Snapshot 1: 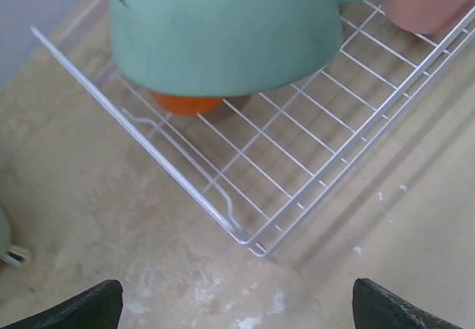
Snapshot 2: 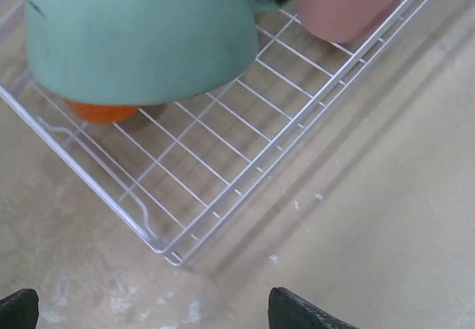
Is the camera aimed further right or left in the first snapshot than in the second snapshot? left
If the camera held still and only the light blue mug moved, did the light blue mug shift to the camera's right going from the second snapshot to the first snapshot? yes
